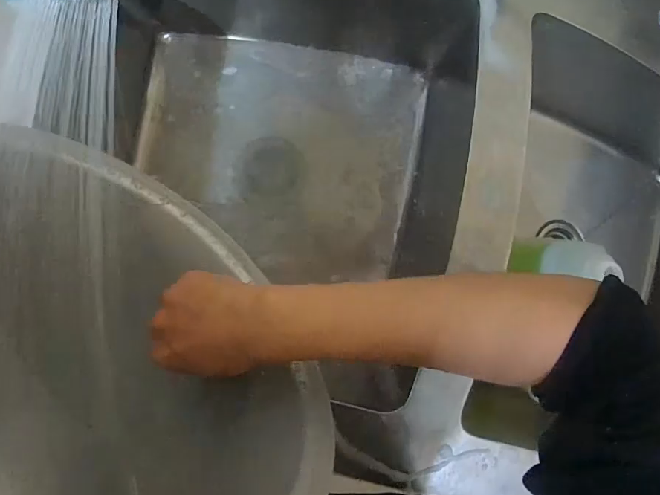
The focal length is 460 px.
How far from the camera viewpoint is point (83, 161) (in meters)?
0.346

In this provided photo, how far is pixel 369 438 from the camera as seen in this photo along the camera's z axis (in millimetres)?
432

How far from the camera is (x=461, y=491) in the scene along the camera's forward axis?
434 mm

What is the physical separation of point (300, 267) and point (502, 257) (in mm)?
376

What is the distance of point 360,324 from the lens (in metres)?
0.260

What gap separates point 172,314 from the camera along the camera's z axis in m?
0.304

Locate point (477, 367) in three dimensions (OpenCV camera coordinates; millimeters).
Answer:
(86, 62, 244)

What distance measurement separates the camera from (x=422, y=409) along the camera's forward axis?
0.436 metres

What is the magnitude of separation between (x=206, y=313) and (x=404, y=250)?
0.470 metres

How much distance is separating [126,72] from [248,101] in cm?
21.3

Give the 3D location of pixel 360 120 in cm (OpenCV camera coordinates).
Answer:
(5.6, -19.6, 70.5)

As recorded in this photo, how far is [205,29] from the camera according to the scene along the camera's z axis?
2.304 feet

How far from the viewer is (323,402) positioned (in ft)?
1.016

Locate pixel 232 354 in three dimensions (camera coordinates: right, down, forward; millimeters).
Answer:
(-62, 68, 284)

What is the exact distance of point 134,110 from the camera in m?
0.704
